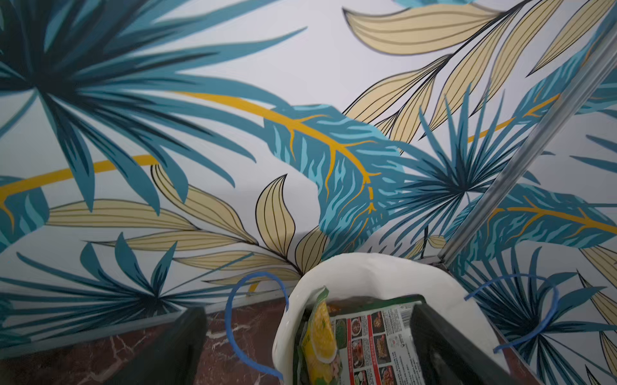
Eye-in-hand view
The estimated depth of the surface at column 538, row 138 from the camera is 52.7 cm.
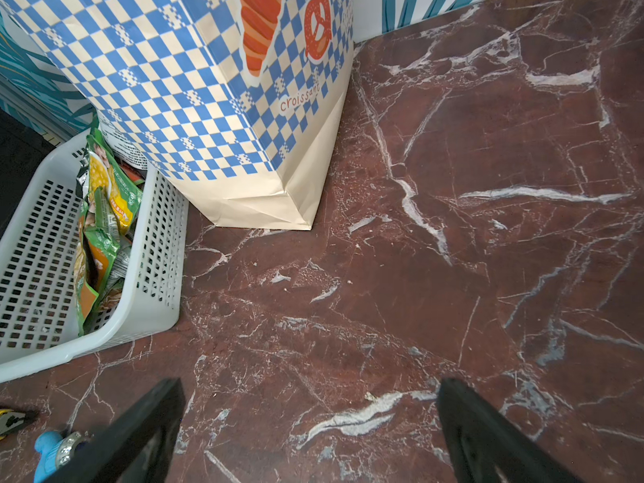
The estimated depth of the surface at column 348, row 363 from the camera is 26.1 cm.
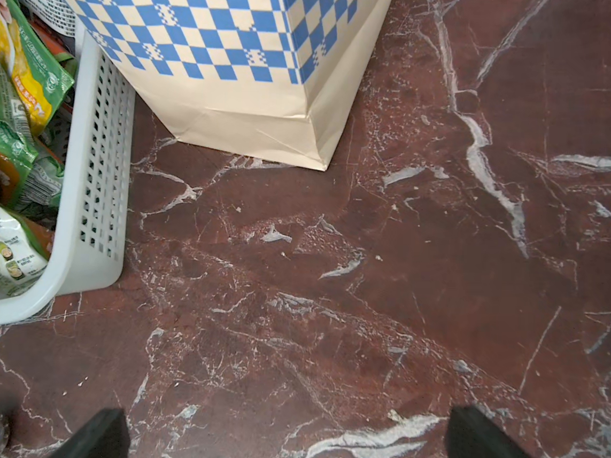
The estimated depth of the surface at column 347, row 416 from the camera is 25.5 cm.
